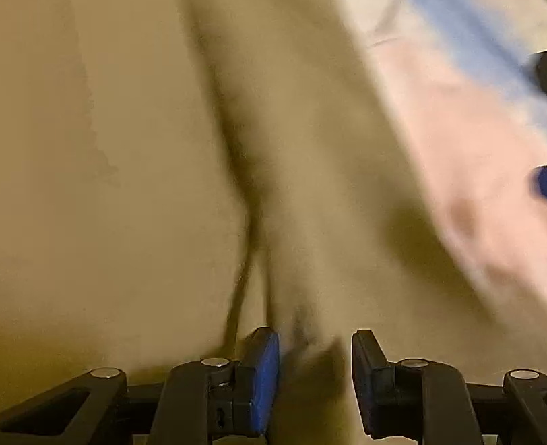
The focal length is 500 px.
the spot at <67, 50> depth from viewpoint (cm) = 18.5
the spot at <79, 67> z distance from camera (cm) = 18.4
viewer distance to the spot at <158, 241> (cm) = 16.6
